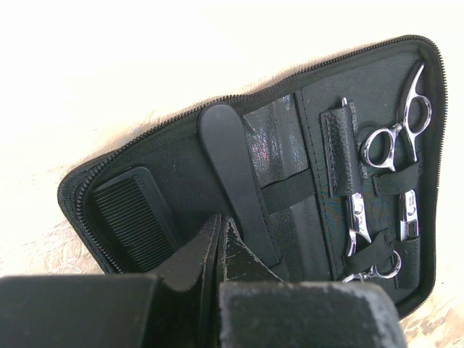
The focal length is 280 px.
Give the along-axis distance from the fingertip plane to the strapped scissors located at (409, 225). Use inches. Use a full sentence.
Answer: The along-axis distance from the fingertips to the strapped scissors located at (409, 225) works out to 1.1 in.
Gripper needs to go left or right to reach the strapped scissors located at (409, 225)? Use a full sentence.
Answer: Compared with the jaws, the strapped scissors located at (409, 225) is off to the right.
